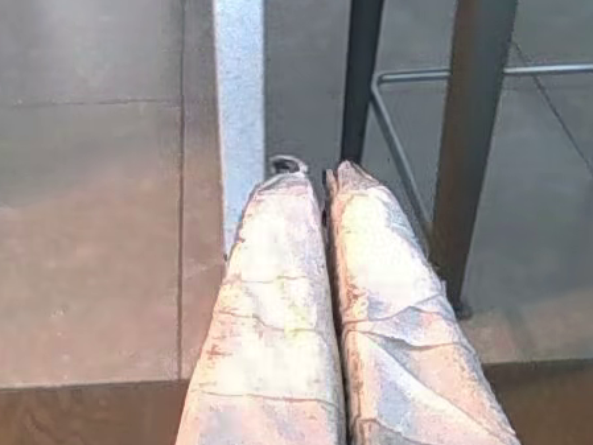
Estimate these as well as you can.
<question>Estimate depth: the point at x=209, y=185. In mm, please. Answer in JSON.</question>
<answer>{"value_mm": 1248}</answer>
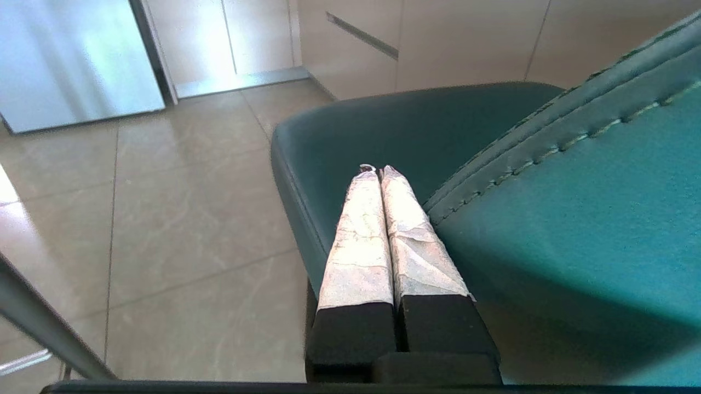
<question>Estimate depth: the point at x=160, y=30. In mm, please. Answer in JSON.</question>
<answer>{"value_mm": 1581}</answer>
